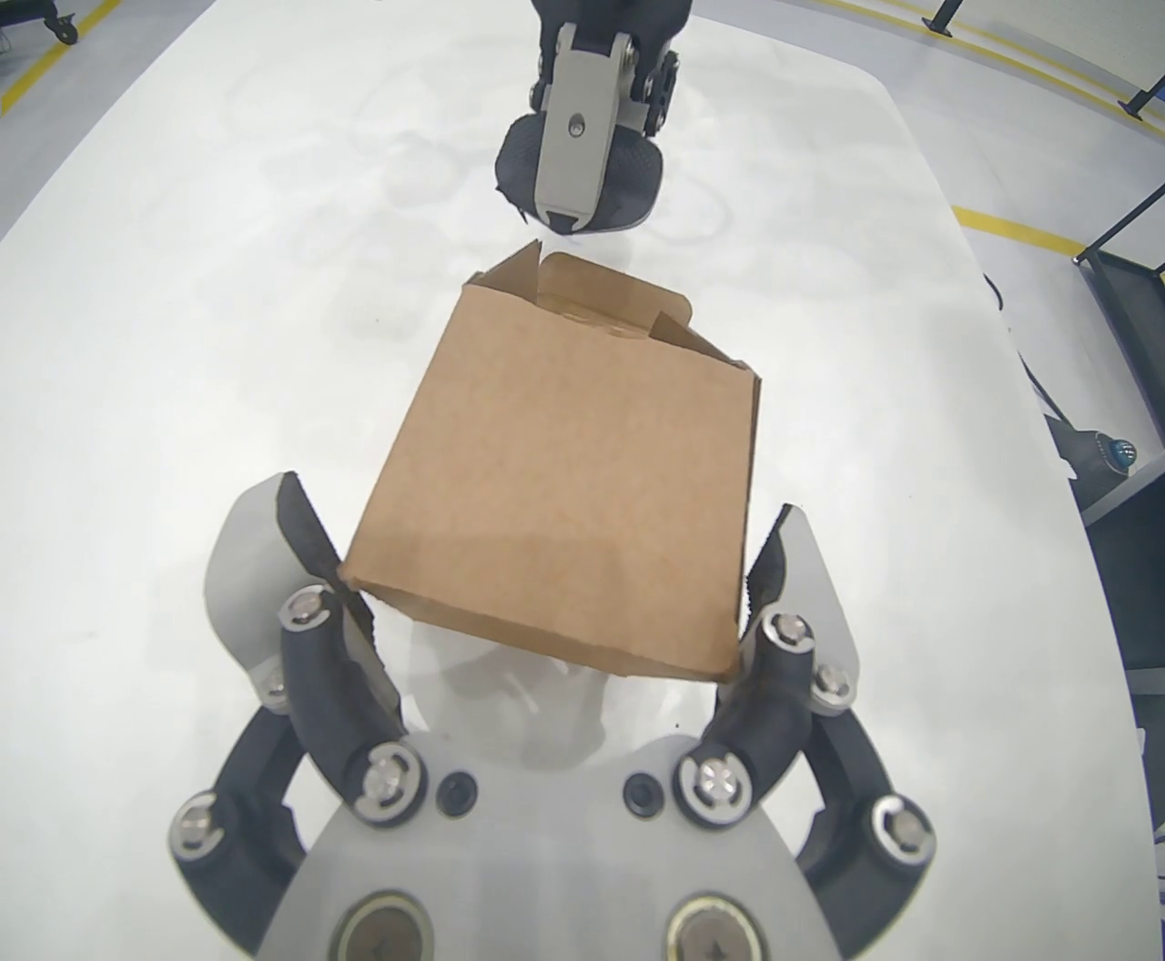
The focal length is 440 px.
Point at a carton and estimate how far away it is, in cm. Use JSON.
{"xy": [565, 482], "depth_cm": 9.8}
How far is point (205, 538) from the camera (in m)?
0.156
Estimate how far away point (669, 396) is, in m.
0.110
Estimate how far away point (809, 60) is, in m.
0.380
